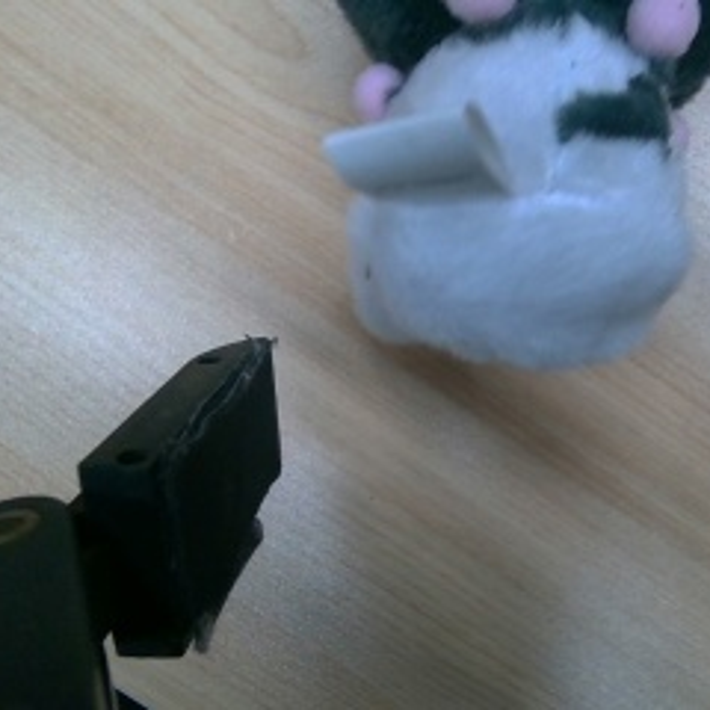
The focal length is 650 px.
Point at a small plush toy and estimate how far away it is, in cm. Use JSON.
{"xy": [519, 267], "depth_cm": 8.2}
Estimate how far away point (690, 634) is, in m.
0.136
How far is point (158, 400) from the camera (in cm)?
7.8
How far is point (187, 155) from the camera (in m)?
0.133
